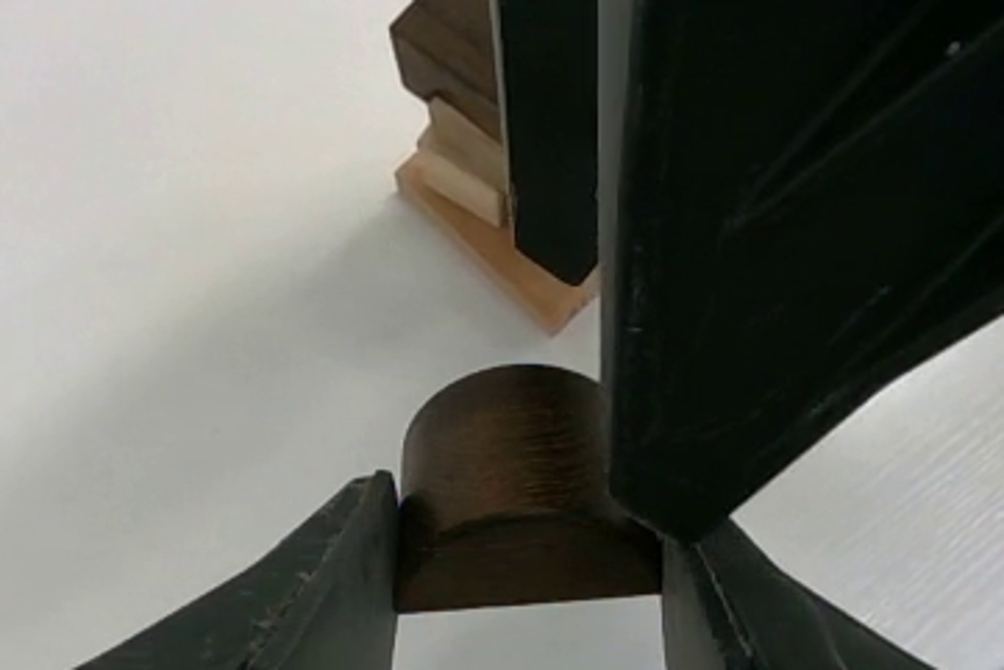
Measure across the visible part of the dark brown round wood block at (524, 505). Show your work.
Real size ≈ 3.2 cm
Edge pixels: (515, 367), (531, 602)
Apparent size = sqrt((531 - 515)^2 + (602 - 367)^2) = 236 px
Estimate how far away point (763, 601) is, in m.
0.10
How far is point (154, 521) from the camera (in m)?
0.34
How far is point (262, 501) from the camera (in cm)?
33.9
